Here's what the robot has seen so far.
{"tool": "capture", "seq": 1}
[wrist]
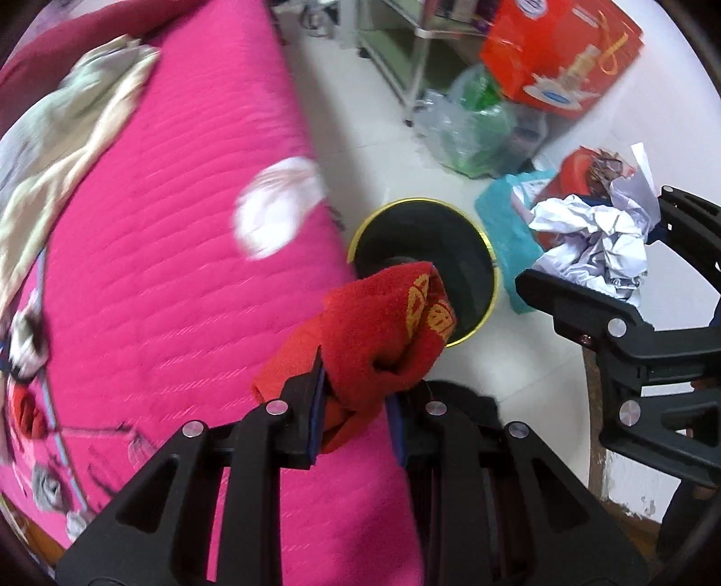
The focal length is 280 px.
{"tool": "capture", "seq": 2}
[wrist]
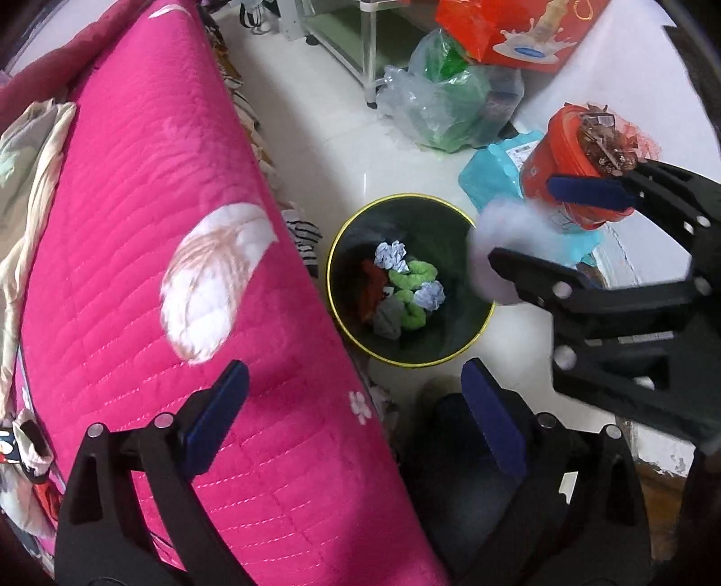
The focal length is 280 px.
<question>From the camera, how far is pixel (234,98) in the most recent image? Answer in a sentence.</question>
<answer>Its depth is about 51.4 centimetres.</answer>
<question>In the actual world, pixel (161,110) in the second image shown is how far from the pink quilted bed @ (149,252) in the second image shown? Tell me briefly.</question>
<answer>Roughly 13.6 centimetres in a straight line.</answer>
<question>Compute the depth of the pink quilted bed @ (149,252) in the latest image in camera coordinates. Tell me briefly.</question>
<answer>Roughly 13.3 centimetres.</answer>
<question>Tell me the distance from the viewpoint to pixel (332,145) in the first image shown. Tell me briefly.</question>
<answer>Maybe 71.7 centimetres.</answer>
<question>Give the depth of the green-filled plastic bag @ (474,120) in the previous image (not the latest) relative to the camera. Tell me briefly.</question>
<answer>About 48.1 centimetres.</answer>
